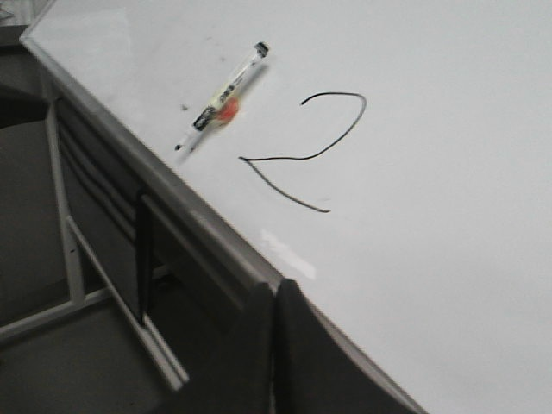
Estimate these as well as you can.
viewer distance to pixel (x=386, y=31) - 37.4 cm
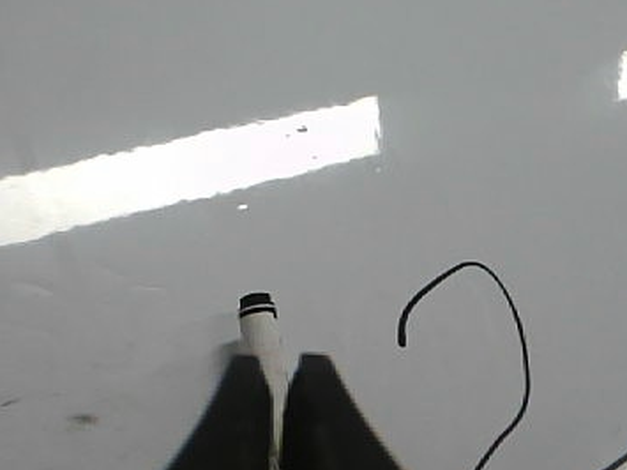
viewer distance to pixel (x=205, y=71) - 41.8 cm
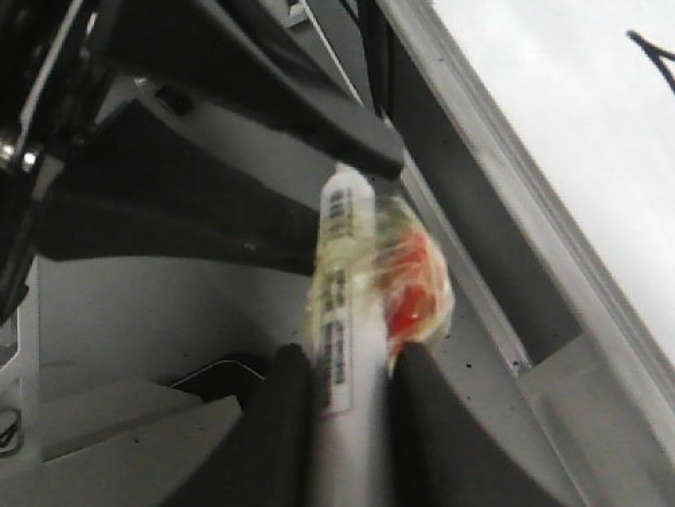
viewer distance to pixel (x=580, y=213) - 23.6 cm
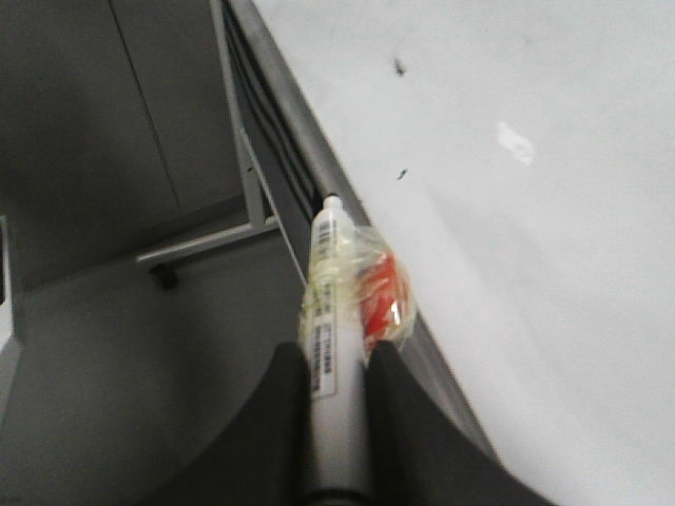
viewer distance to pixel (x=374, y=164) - 29.6 cm
